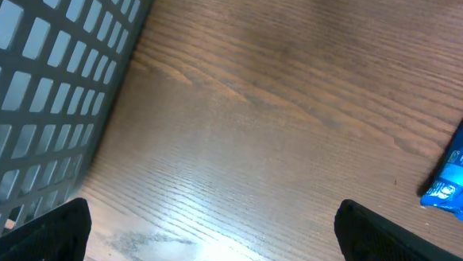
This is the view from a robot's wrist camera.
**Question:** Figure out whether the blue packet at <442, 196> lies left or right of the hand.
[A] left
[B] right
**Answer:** B

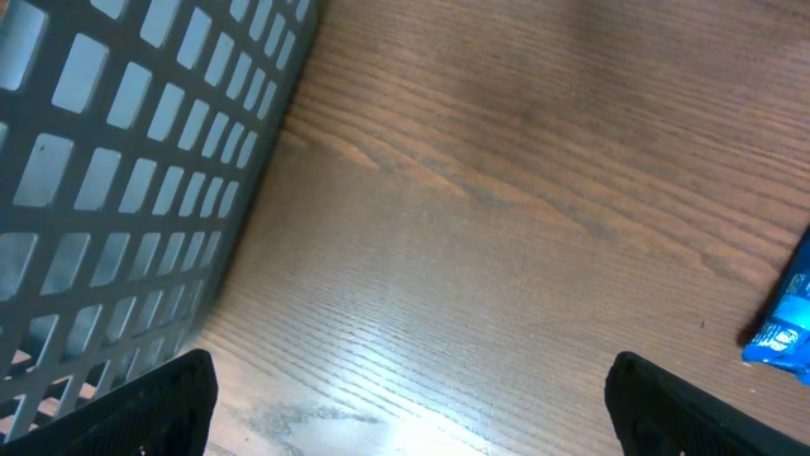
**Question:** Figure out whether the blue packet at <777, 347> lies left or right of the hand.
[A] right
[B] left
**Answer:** A

